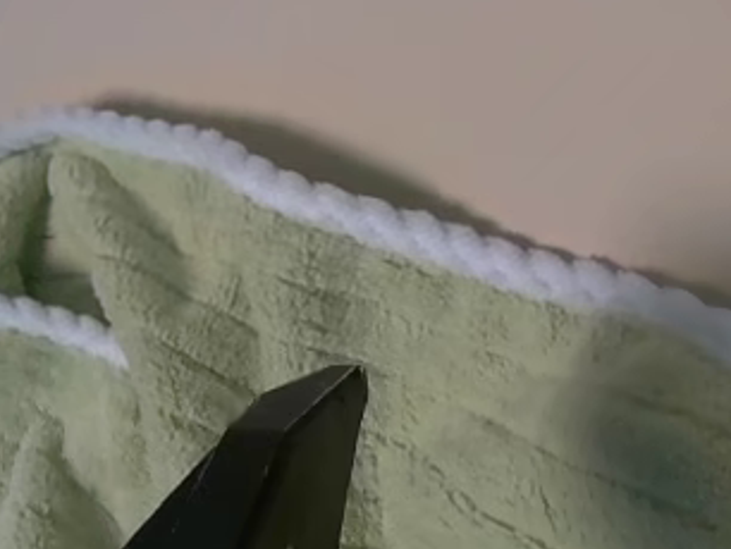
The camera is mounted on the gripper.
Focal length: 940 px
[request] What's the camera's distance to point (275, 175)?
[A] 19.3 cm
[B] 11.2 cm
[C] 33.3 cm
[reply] [A]
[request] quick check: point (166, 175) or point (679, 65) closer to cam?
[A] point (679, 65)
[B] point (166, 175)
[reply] [A]
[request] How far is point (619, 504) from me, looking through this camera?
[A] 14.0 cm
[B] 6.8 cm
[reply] [A]
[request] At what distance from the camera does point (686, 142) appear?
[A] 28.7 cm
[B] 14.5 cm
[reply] [B]
